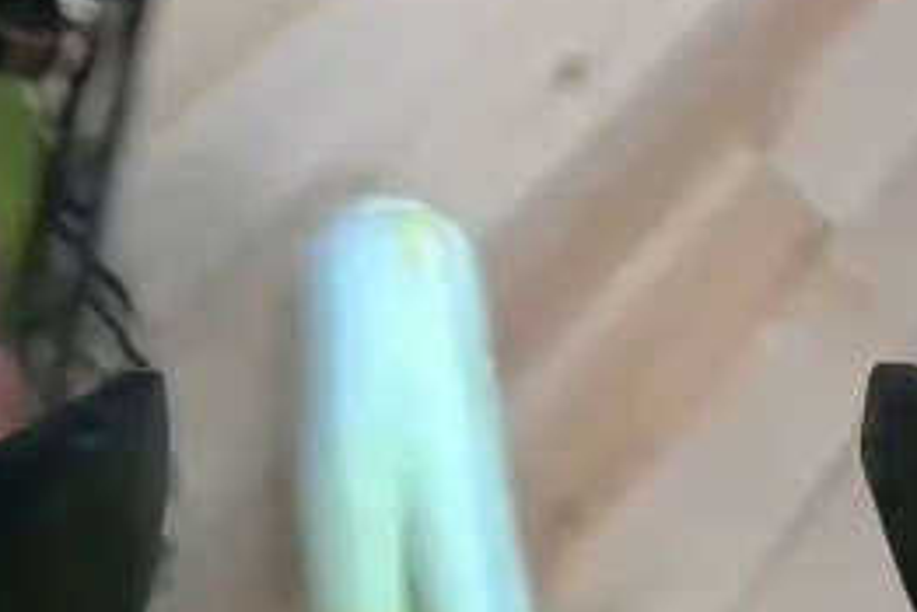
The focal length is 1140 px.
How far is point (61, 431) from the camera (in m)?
0.09
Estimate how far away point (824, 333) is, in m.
0.37
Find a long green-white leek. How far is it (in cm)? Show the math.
Location: (421, 599)
Edges: (304, 532), (514, 517)
Size in the image = sqrt((514 - 304)**2 + (532 - 517)**2) = 211 px
Physical size ~ 5.4 cm
Depth = focal length * physical size / size in the image = 1140 * 5.4 / 211 = 29.2 cm
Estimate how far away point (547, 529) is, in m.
0.33
